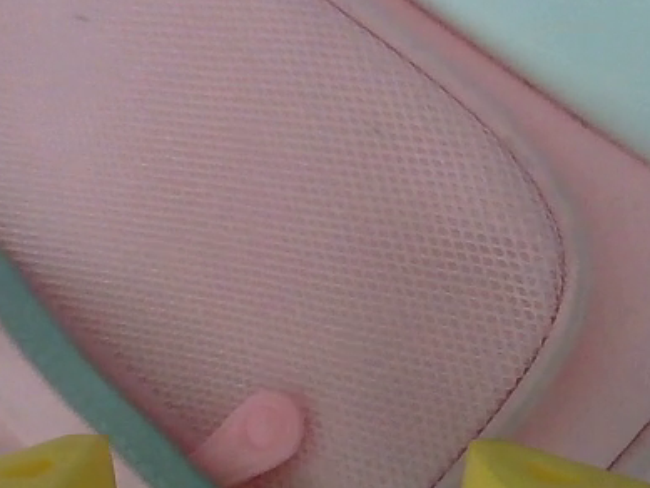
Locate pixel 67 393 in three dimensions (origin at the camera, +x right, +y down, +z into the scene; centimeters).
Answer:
(-5.3, 3.1, 13.2)

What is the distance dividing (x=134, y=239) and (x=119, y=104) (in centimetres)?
3.0

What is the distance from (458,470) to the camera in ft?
0.39

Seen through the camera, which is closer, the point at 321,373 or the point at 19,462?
the point at 19,462

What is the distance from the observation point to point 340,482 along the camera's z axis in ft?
0.40

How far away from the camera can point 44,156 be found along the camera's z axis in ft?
0.46

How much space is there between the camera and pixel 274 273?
0.13 m

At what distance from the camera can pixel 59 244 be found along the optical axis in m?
0.14

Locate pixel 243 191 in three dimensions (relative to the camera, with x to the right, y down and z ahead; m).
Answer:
(-0.017, -0.011, 0.133)

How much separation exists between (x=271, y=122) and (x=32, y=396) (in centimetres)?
7.6

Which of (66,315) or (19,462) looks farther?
(66,315)

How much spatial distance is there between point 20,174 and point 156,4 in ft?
0.16

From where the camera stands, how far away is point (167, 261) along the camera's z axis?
0.13 meters

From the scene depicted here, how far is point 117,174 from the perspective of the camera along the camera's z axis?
0.449 ft

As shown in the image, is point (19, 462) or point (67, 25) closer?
point (19, 462)

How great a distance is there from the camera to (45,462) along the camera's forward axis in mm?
80

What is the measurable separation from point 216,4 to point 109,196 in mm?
47

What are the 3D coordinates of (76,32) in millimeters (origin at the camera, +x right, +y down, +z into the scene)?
(-55, -47, 142)

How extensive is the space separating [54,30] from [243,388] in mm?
89

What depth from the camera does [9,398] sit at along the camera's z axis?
0.14 metres

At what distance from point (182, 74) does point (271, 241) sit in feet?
0.13
